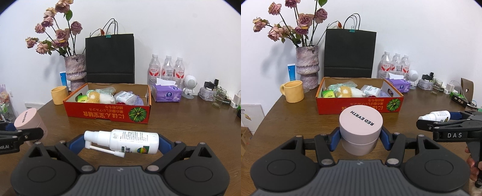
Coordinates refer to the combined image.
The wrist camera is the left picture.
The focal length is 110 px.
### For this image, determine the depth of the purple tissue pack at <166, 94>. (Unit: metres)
0.504 metres

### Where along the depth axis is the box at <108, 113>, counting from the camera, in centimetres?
38.6 centimetres

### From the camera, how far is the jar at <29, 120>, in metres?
0.133 metres

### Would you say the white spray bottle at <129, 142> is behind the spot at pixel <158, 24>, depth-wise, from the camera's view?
no

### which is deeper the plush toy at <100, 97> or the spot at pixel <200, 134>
the plush toy at <100, 97>

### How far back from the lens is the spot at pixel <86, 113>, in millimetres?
407 millimetres

